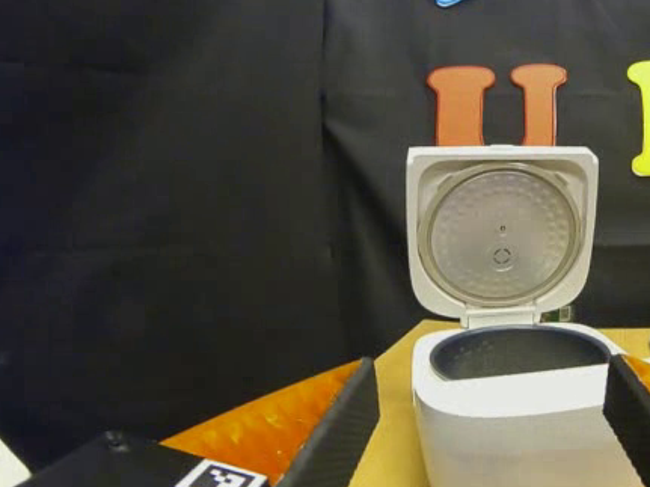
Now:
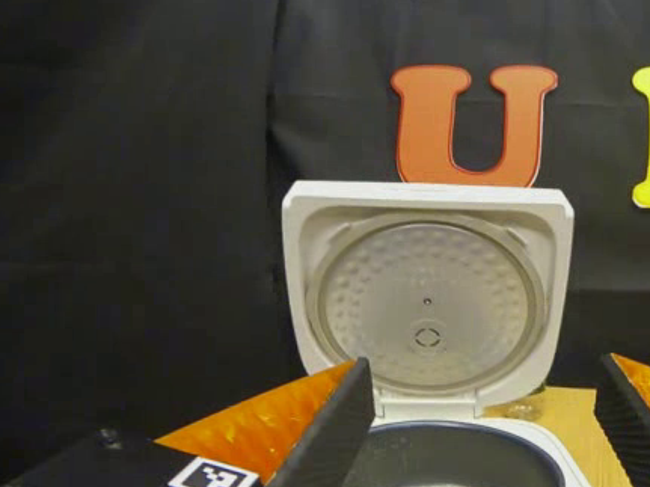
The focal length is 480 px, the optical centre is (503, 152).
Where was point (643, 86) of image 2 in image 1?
[636, 78]
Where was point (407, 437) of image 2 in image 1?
[486, 340]
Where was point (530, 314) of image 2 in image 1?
[571, 238]
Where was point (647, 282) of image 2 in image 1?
[648, 239]
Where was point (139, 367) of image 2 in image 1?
[217, 335]
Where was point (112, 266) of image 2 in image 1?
[196, 243]
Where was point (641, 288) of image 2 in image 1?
[644, 242]
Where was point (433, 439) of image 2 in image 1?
[505, 340]
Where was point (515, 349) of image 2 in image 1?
[561, 264]
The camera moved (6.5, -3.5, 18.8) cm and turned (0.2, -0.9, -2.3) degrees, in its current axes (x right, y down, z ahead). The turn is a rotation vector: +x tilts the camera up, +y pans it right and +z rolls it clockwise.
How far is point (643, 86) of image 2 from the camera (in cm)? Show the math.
Match in image 1: (636, 78)
Lens distortion: too large to triangulate
Depth by eye ≈ 86.6 cm
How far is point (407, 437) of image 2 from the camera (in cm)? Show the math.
Match in image 1: (486, 340)
Lens distortion: too large to triangulate
Depth by eye ≈ 34.5 cm
